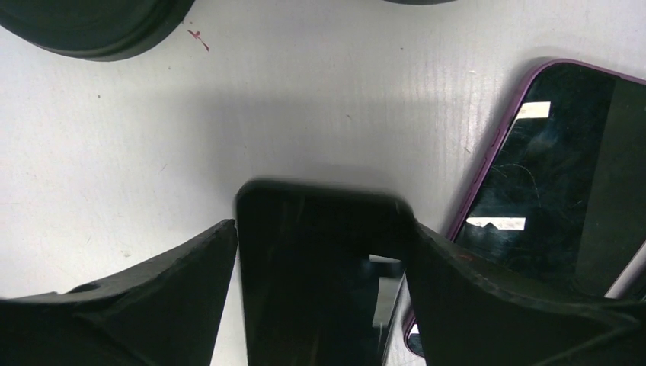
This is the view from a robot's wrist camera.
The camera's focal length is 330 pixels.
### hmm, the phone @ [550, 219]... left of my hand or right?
right

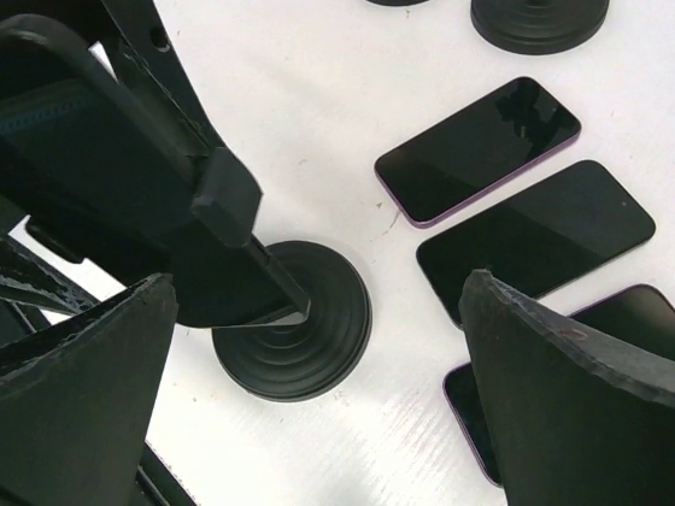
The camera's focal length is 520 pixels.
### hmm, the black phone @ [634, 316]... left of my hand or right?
right

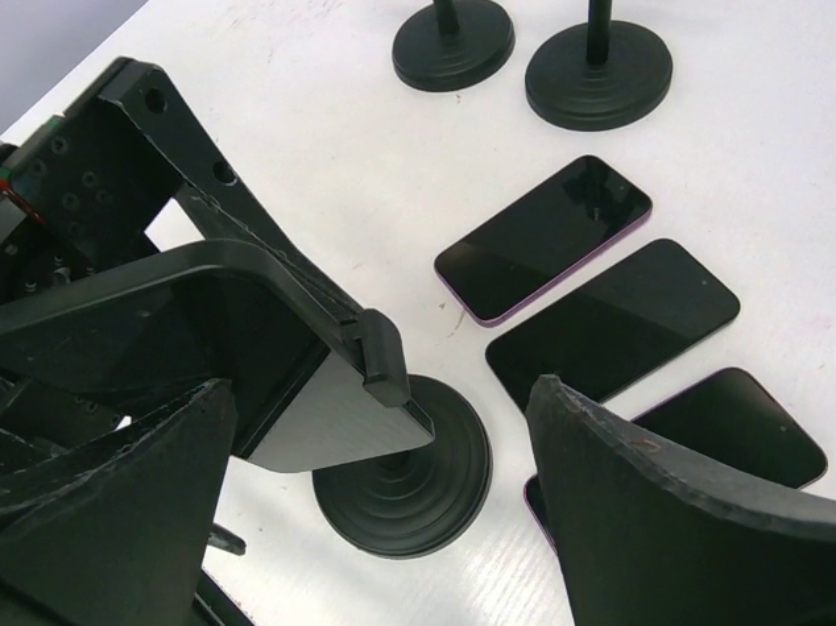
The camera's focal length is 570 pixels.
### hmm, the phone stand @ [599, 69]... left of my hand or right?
right

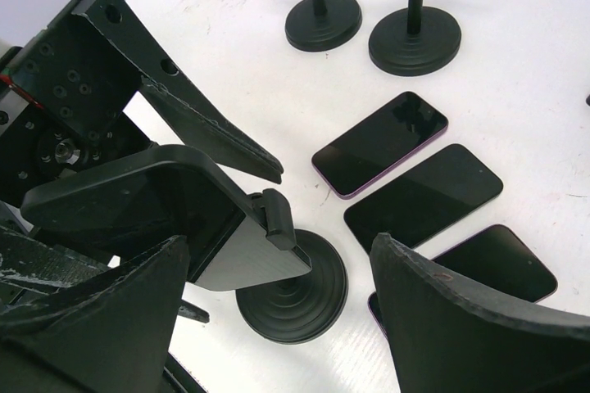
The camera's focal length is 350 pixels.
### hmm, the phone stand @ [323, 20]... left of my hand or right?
right

